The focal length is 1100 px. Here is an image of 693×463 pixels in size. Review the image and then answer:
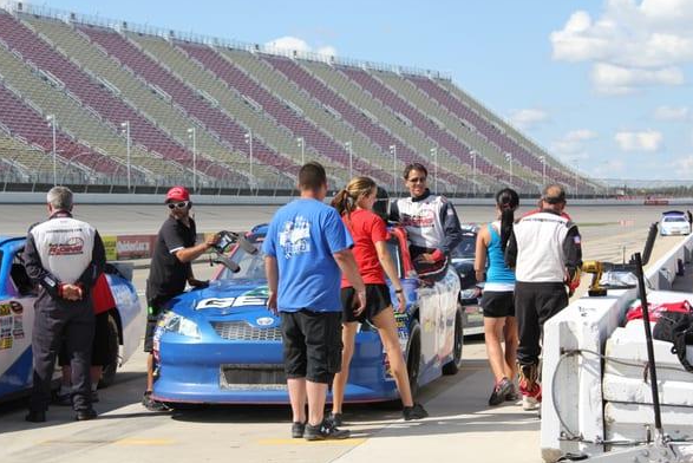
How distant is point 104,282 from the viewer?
8.78 metres

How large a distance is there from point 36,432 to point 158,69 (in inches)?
2893

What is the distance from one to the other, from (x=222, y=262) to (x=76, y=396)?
58.6 inches

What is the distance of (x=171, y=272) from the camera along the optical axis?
322 inches

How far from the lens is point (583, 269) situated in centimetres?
665

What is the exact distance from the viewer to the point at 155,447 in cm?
679

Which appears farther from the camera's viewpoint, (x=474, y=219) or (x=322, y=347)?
(x=474, y=219)

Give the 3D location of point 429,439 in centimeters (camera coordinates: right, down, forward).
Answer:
(52, 130, 685)

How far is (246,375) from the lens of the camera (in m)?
7.40

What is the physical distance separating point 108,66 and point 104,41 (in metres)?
5.27

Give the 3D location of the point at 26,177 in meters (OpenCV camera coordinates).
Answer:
(-15.38, -2.58, 52.84)

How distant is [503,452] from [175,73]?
75.5 meters

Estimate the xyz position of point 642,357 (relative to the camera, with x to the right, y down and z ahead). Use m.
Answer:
(1.44, 0.61, 5.33)

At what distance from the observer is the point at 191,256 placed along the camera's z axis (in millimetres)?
8080

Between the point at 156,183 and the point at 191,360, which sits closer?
the point at 191,360

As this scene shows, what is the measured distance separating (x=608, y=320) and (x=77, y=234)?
4022 millimetres

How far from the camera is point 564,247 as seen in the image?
25.2 feet

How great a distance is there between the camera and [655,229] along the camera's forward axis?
519 cm

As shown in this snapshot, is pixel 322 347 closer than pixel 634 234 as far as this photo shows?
Yes

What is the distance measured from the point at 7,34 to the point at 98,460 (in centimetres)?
6862

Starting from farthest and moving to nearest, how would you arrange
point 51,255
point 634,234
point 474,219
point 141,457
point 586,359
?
point 474,219, point 634,234, point 51,255, point 141,457, point 586,359

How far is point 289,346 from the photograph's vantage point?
270 inches

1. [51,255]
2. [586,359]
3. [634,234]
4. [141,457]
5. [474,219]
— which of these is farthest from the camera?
[474,219]
